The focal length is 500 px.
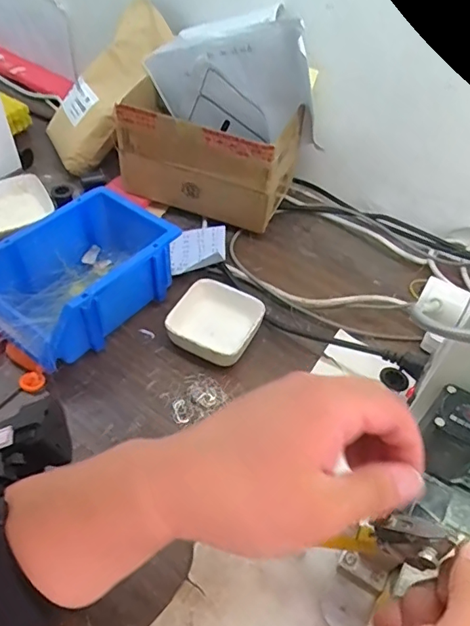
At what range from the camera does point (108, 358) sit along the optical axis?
1.645 feet

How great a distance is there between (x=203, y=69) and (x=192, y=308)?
0.942 ft

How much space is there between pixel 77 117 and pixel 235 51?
9.84 inches

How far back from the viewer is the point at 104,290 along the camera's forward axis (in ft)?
1.52

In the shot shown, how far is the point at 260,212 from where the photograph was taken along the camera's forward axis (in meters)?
0.60

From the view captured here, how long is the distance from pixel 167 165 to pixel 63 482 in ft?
1.44

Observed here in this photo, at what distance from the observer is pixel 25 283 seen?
0.52 meters

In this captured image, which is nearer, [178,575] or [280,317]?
[178,575]

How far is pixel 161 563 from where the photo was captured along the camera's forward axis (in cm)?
37.9

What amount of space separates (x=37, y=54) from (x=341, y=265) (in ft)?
2.25

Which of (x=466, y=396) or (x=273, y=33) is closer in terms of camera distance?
(x=466, y=396)

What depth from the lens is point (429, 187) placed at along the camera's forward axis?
2.034 ft

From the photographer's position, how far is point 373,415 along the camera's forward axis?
9.76 inches

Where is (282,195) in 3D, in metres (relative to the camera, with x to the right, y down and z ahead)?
(0.062, -0.154, 0.657)

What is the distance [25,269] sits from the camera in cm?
51.9

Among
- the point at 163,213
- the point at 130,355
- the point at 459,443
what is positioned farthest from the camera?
the point at 163,213

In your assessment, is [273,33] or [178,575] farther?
[273,33]

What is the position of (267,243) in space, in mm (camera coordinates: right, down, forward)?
(41, -87, 633)

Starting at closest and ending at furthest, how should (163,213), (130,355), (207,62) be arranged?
(130,355) < (207,62) < (163,213)

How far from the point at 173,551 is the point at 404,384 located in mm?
248

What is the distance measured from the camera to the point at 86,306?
1.480 feet

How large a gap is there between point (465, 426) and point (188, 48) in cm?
50.0

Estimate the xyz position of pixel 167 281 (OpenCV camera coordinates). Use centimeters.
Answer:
(-7.3, -3.4, 54.1)
